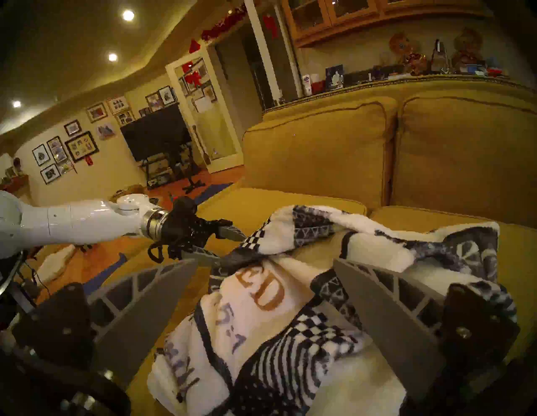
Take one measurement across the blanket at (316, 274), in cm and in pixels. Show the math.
True span ≈ 17.2 cm
Edges: (287, 206), (352, 354)
Span in pixels = √((352 - 287)² + (354 - 206)²) = 162 px
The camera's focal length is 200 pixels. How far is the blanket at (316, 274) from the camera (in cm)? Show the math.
Depth = focal length × true span / span in pixels = 200 × 17.2 / 162 = 21.2 cm
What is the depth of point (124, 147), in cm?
431.1
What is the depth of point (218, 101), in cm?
332.6
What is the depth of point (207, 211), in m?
0.770
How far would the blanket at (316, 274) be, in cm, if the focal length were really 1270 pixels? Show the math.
Depth = focal length × true span / span in pixels = 1270 × 17.2 / 162 = 134.8 cm
